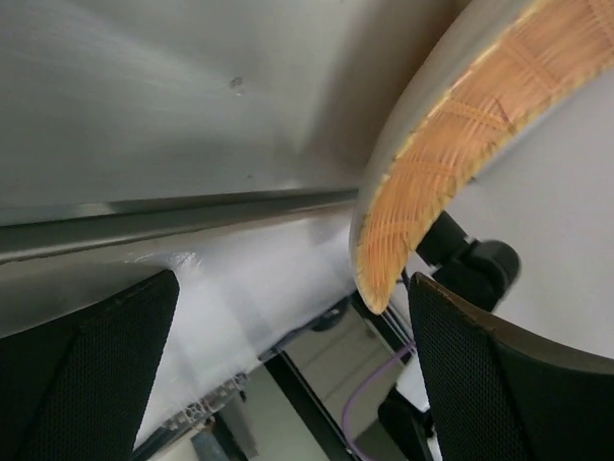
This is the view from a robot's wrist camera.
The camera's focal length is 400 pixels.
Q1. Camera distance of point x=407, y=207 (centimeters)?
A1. 25.5 cm.

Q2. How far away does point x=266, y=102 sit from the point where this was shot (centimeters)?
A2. 12.0 cm.

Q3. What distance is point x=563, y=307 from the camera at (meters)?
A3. 0.708 m.

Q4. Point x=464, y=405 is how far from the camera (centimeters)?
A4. 9.3 cm.

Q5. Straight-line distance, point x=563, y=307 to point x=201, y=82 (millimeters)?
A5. 800 mm.

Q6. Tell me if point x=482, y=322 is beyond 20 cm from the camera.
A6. No.

